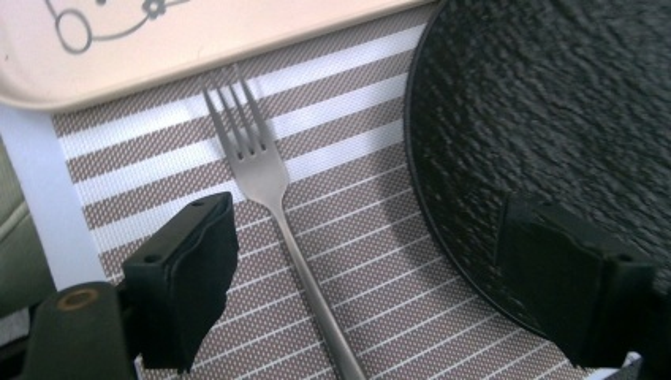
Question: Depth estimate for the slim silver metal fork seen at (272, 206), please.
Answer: 0.166 m

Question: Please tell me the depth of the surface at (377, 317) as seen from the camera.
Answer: 0.171 m

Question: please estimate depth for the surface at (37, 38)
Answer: 0.156 m

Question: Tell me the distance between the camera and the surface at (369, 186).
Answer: 0.175 m

